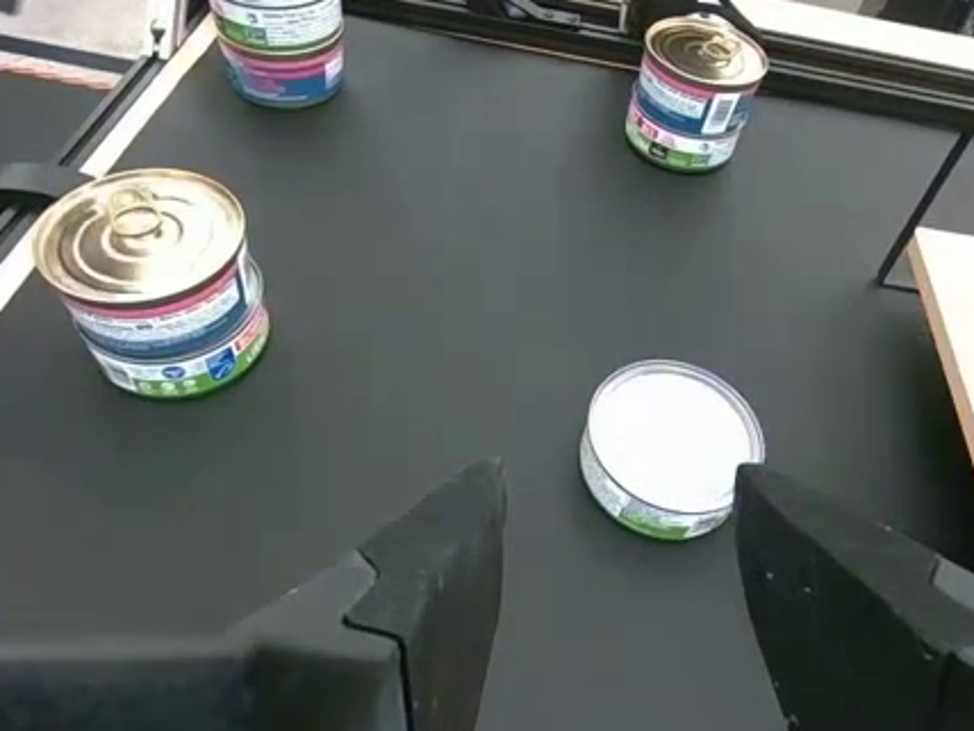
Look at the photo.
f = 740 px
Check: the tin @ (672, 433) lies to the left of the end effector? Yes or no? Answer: No
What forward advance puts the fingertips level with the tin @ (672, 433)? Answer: 222 millimeters
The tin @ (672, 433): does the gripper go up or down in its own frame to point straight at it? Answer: Down
